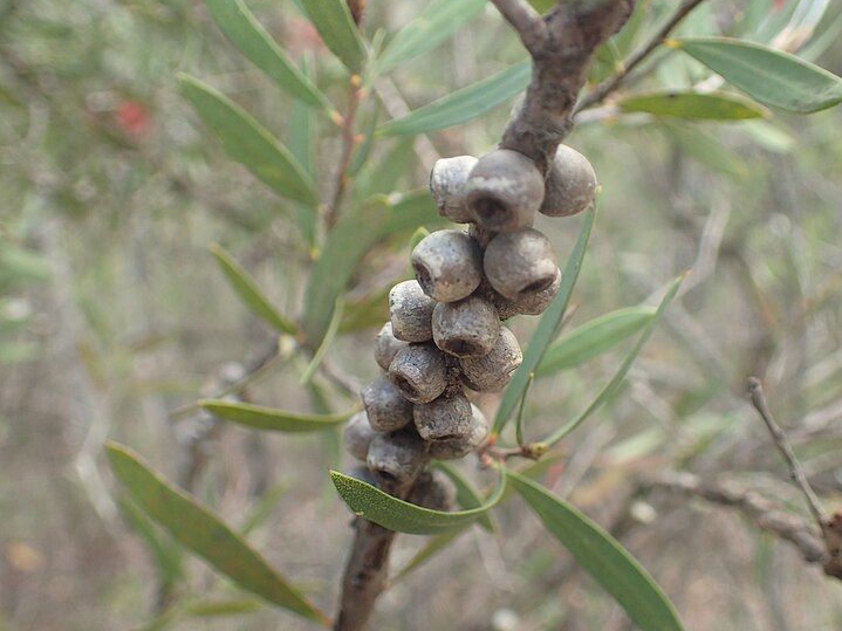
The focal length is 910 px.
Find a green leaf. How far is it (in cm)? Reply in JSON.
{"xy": [546, 327], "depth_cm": 9.7}
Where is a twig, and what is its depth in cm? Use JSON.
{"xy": [786, 451], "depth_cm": 10.8}
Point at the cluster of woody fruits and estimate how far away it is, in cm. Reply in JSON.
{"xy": [460, 314], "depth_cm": 8.2}
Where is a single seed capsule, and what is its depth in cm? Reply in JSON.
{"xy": [505, 191], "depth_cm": 7.6}
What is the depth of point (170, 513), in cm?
10.9
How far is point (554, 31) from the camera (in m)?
0.074
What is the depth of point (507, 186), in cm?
7.6
